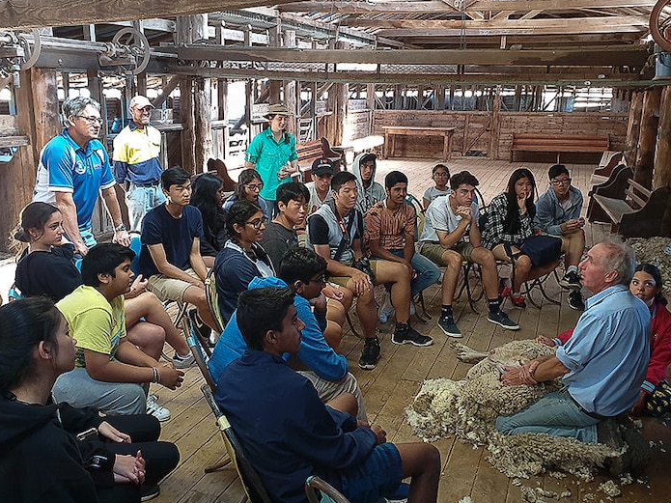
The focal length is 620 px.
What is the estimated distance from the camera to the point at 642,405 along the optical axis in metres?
3.26

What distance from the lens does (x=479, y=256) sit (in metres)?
4.79

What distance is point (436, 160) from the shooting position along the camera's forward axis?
51.5 ft

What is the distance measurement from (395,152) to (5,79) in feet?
40.7

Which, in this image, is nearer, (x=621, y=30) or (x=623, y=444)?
(x=623, y=444)

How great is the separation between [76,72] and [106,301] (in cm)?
427

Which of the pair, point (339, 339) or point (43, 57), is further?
point (43, 57)

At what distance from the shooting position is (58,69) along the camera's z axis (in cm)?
554

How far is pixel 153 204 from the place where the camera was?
227 inches

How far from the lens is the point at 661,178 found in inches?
282

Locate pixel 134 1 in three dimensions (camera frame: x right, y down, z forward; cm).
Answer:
(-84, -104, 263)

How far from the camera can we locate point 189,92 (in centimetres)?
754

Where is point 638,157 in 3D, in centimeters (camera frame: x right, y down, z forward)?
(423, -131, 865)

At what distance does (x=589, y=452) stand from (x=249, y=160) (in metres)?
4.39

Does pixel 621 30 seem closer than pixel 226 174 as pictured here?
No

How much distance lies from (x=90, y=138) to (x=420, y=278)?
2.45 meters

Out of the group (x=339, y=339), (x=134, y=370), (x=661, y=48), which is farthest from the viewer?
(x=661, y=48)

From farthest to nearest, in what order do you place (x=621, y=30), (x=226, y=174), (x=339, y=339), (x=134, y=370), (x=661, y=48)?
(x=621, y=30) → (x=226, y=174) → (x=661, y=48) → (x=339, y=339) → (x=134, y=370)

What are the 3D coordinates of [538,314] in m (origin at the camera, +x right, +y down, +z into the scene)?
(1.63, 0.51, 5.00)

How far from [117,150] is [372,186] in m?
2.26

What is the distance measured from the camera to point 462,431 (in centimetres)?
314

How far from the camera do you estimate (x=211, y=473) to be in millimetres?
2813

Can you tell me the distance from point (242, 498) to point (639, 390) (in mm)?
1782
